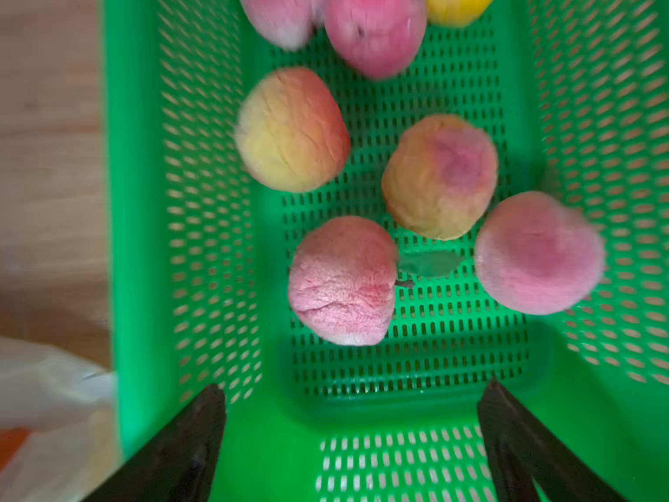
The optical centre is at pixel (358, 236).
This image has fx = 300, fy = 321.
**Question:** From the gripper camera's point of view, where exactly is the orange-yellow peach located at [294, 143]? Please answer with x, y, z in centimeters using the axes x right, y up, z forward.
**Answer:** (-3.3, 4.4, 16.1)

